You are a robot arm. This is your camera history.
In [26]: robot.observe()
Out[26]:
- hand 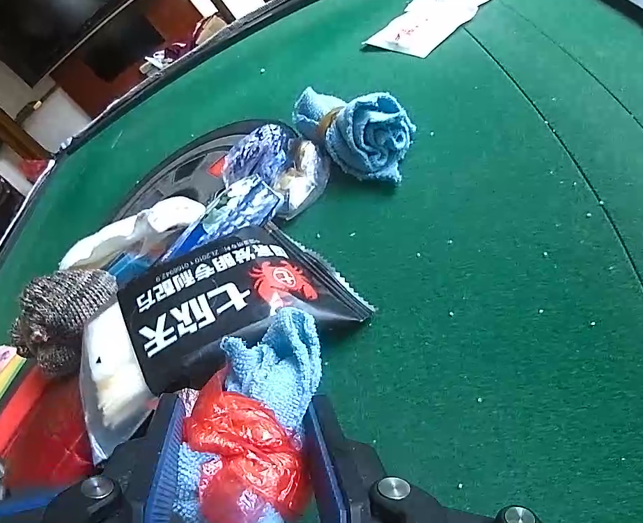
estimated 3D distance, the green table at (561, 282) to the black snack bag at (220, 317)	128 mm.
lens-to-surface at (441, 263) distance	172 mm.
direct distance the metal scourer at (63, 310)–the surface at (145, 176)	237 mm.
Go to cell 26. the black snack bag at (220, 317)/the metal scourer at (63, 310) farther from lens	The metal scourer.
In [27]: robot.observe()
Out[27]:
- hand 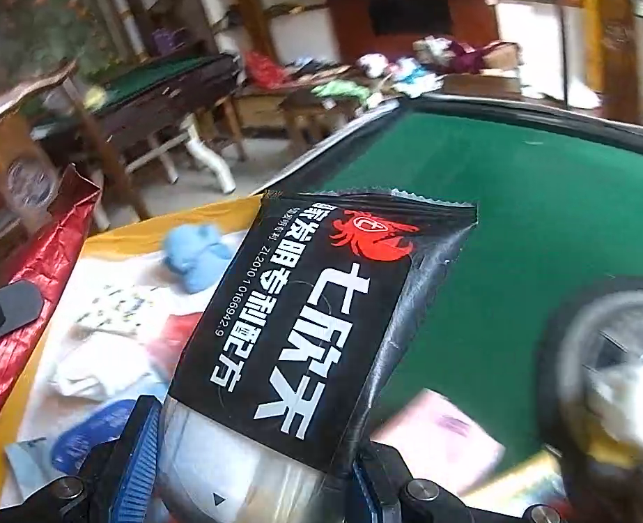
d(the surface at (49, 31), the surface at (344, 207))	3227 mm.
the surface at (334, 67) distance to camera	2543 mm.
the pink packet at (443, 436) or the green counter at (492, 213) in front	The pink packet.
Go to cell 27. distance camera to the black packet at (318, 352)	102 mm.
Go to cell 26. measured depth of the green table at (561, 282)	142 mm.
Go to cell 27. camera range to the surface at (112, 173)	804 mm.
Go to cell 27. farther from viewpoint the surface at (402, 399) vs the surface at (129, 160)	The surface at (129, 160).
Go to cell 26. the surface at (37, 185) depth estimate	638 mm.
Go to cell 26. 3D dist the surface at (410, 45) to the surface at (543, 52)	108 mm.
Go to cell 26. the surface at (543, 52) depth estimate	229 mm.
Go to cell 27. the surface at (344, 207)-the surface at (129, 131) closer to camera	The surface at (344, 207).
